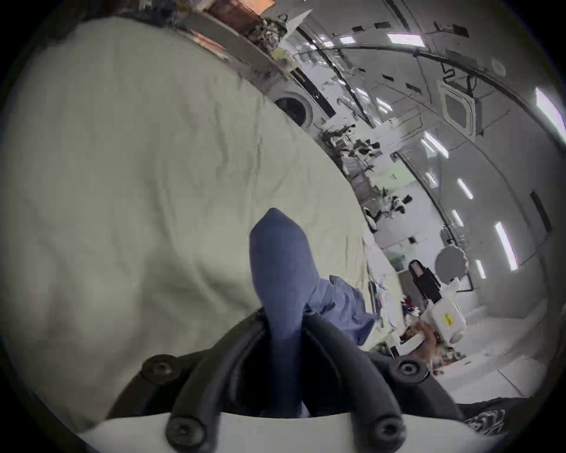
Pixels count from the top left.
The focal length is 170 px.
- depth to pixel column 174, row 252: 15 centimetres.
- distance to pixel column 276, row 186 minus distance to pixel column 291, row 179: -8 centimetres.
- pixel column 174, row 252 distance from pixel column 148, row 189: 8 centimetres.
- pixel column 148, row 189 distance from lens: 14 centimetres.
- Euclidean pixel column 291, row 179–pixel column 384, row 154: 755 centimetres.
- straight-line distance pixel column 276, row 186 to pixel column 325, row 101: 136 centimetres.
